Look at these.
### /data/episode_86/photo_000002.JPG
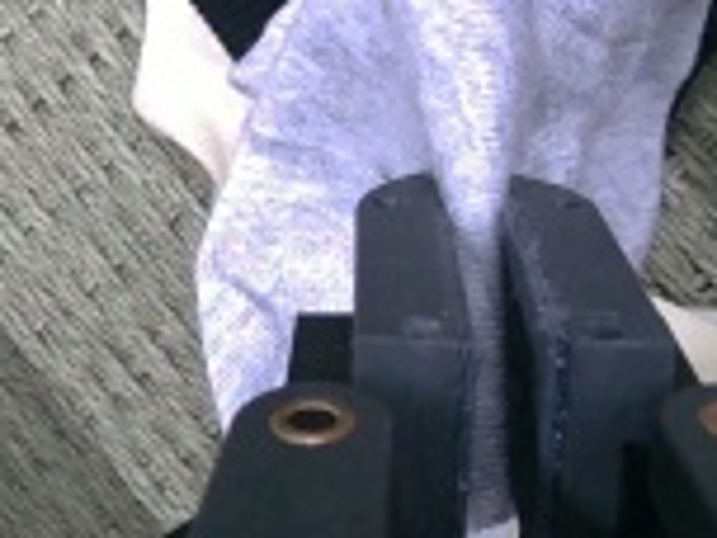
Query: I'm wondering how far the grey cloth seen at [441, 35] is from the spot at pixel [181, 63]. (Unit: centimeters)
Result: Around 16.5 centimeters.
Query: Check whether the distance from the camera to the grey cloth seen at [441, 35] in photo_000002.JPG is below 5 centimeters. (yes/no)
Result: No.
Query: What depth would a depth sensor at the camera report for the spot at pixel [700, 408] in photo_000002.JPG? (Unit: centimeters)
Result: Around 7.6 centimeters.
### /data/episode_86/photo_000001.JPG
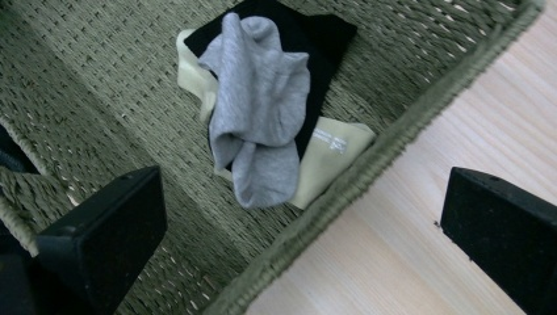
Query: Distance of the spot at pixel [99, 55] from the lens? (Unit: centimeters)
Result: Around 28.1 centimeters.
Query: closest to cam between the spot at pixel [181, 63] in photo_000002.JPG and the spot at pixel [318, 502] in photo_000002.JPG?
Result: The spot at pixel [318, 502] in photo_000002.JPG.
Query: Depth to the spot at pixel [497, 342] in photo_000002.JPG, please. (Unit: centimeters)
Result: Around 10.3 centimeters.
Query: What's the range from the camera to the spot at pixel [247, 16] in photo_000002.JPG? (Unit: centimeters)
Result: Around 25.0 centimeters.
